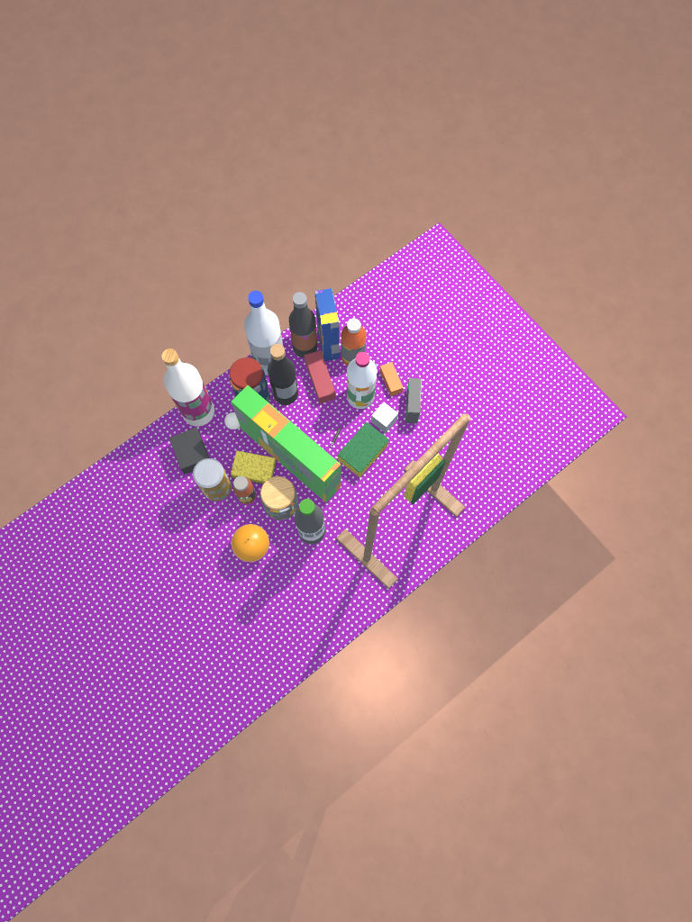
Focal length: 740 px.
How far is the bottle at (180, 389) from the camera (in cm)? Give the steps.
Real span ≈ 7.5 cm
Edge pixels: (169, 395), (201, 379)
Apparent span = √((201 − 169)² + (395 − 379)²) = 36 px
Depth = focal length × real span ÷ apparent span = 740 × 7.5 ÷ 36 = 154.2 cm
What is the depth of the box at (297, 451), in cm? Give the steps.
Real span ≈ 30.1 cm
Edge pixels: (235, 398), (339, 488)
Apparent span = √((339 − 235)² + (488 − 398)²) = 138 px
Depth = focal length × real span ÷ apparent span = 740 × 30.1 ÷ 138 = 161.4 cm
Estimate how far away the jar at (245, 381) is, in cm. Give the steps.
Real span ≈ 7.4 cm
Edge pixels: (232, 385), (265, 377)
Apparent span = √((265 − 232)² + (385 − 377)²) = 34 px
Depth = focal length × real span ÷ apparent span = 740 × 7.4 ÷ 34 = 161.1 cm
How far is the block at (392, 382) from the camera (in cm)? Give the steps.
Real span ≈ 7.7 cm
Edge pixels: (385, 364), (397, 393)
Apparent span = √((397 − 385)² + (393 − 364)²) = 31 px
Depth = focal length × real span ÷ apparent span = 740 × 7.7 ÷ 31 = 183.8 cm
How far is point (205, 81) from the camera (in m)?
2.84
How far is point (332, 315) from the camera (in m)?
1.61
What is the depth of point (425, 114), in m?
2.80
